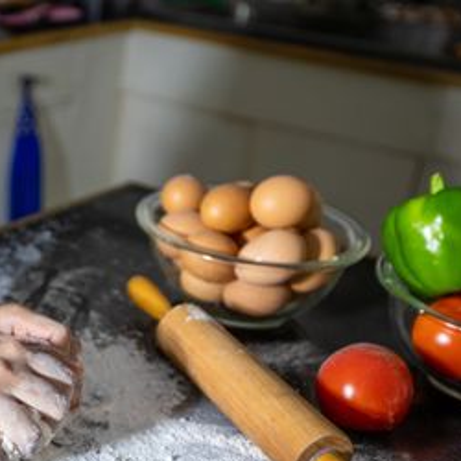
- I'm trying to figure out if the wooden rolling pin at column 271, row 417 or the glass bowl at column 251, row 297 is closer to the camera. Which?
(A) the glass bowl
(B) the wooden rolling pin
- (B)
